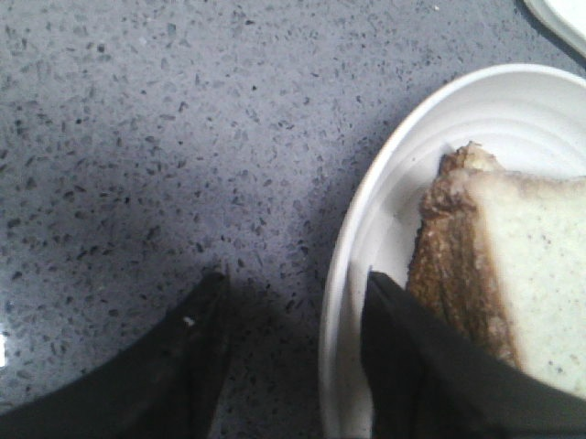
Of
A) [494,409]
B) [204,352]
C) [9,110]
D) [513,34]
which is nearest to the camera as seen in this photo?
[494,409]

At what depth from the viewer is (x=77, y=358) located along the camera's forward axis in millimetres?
108

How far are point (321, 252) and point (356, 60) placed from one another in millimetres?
69

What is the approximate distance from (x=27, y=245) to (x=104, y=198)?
0.02 m

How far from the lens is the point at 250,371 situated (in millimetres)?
126

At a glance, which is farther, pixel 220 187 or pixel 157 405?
pixel 220 187

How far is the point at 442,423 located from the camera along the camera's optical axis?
70 mm

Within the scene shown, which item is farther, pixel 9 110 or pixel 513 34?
pixel 513 34

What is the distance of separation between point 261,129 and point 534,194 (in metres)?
0.08

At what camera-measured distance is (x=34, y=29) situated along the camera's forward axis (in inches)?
4.51

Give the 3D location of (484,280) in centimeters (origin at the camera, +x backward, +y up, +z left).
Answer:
(-11.3, -2.0, -4.8)

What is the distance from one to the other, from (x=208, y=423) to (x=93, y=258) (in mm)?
49

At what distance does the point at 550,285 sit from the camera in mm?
118

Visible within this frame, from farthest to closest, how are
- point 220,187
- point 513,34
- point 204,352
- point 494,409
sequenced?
1. point 513,34
2. point 220,187
3. point 204,352
4. point 494,409

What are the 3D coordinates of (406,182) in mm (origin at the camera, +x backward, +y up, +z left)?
(-154, 6, -39)

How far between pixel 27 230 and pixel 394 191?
10.6 cm

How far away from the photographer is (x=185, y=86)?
0.13m

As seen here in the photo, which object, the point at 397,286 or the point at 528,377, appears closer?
the point at 528,377

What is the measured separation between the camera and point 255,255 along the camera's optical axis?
0.13m

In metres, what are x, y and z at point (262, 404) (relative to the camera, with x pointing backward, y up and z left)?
(-0.126, -0.058, 0.009)

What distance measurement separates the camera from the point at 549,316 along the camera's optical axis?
11.5 centimetres

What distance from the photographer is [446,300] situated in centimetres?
12.5

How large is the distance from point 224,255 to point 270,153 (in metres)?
0.03
